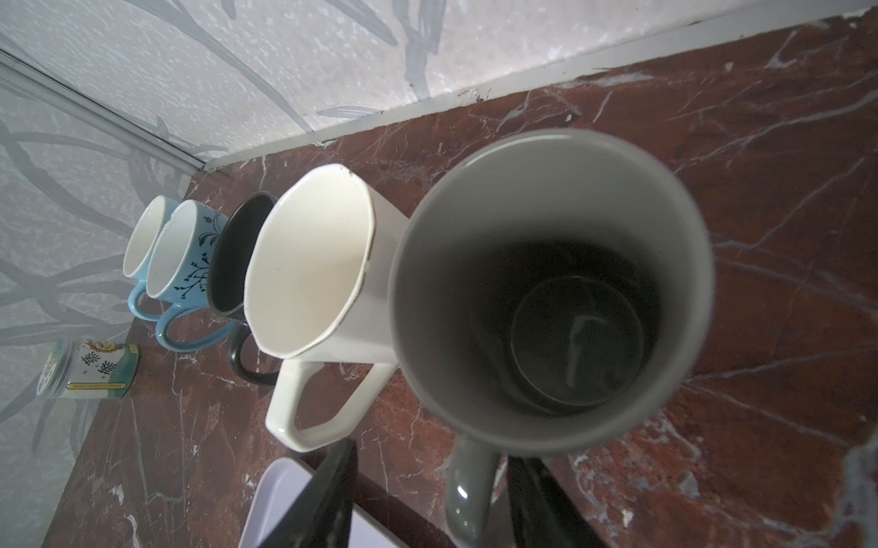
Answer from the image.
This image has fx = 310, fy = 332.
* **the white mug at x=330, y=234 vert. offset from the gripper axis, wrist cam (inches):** up: 1.2
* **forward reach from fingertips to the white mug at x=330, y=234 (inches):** 3.9
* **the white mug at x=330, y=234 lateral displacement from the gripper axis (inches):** left: 2.0
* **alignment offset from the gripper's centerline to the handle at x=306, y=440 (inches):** left: 2.0, down: 1.4
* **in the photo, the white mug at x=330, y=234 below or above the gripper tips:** above
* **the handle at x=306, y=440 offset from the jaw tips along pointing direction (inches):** 1.2
